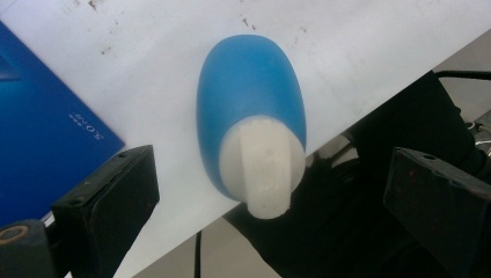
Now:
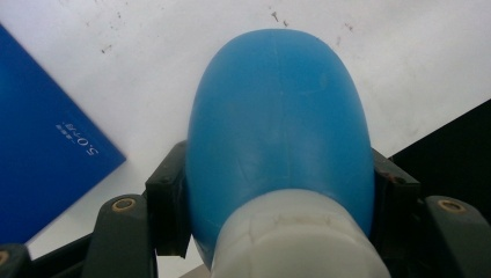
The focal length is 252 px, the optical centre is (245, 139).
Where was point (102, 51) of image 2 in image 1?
[102, 53]
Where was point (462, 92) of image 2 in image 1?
[392, 78]
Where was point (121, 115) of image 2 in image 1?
[119, 106]
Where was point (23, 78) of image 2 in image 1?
[37, 76]
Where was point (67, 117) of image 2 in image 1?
[76, 109]
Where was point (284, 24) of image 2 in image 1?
[252, 28]
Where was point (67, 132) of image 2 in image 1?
[78, 120]
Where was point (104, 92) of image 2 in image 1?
[104, 87]
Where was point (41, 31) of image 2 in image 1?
[48, 37]
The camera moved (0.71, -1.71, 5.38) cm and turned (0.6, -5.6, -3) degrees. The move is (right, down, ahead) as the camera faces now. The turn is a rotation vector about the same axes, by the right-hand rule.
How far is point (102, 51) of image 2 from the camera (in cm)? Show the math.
Same point in image 1: (102, 53)
Lens distortion: small
Corrected for the turn = (102, 53) rotated by (-0.6, 5.6, 3) degrees = (138, 54)
Shift in x = 138 - 102 = 36 px
Pixels from centre = 138 - 245 = -107 px
Depth = (focal length * move right - pixels from centre * move ahead) / shift = (252 * 0.71 - (-107) * 5.38) / 36 = (178.92 - (-575.66)) / 36 = 754.58 / 36 = 21.0 cm
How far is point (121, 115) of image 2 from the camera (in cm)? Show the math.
Same point in image 1: (119, 106)
Lens distortion: small
Corrected for the turn = (119, 106) rotated by (-0.6, 5.6, 3) degrees = (150, 104)
Shift in x = 150 - 121 = 29 px
Pixels from centre = 150 - 245 = -95 px
Depth = (focal length * move right - pixels from centre * move ahead) / shift = (252 * 0.71 - (-95) * 5.38) / 29 = (178.92 - (-511.1)) / 29 = 690.02 / 29 = 23.8 cm
